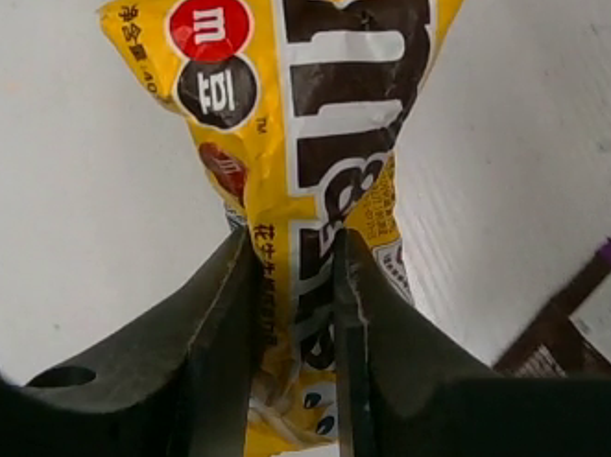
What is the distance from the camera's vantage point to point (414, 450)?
4.8 cm

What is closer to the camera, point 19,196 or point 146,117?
point 146,117

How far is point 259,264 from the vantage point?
128mm

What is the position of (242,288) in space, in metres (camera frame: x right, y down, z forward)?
(-0.010, 0.009, 0.118)

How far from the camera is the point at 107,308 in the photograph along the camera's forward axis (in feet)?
1.06

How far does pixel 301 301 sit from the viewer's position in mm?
130

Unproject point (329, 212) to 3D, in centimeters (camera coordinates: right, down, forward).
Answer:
(0.4, -0.3, 12.3)

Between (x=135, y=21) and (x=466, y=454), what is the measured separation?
95 mm

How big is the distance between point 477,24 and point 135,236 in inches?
6.60

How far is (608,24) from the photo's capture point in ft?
0.77

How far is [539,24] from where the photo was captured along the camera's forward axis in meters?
0.24

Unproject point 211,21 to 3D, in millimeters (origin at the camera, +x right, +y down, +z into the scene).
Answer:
(-15, -32, 110)

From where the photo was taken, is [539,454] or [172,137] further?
[172,137]

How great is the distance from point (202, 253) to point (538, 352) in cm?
13.8

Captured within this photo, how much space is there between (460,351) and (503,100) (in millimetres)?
181

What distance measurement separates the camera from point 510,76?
0.818 ft

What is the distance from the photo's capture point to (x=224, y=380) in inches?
3.95

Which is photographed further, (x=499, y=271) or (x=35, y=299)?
(x=35, y=299)

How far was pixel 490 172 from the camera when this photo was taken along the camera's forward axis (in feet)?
0.83

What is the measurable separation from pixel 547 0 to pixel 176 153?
16.0cm

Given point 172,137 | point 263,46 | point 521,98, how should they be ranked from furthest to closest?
1. point 172,137
2. point 521,98
3. point 263,46

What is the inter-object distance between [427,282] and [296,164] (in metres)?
0.16

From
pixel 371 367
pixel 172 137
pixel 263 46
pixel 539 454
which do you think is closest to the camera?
pixel 539 454
